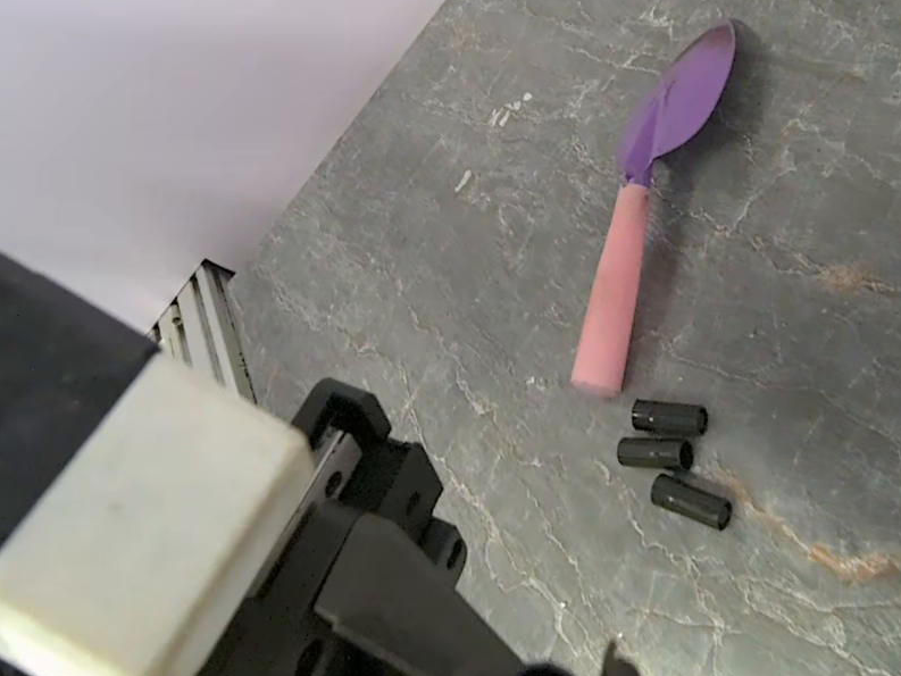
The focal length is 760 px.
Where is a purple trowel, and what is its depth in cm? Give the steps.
Position in the image: (674, 110)
Opposite edges: (577, 388), (699, 37)
Span in the image = √((699 − 577)² + (388 − 37)²) = 372 px
Physical span ≈ 19.2 cm
Distance from the camera = focal length × physical span ÷ span in the image = 760 × 19.2 ÷ 372 = 39.2 cm
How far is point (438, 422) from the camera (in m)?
0.45
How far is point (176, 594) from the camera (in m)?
0.08
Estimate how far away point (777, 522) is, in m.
0.32
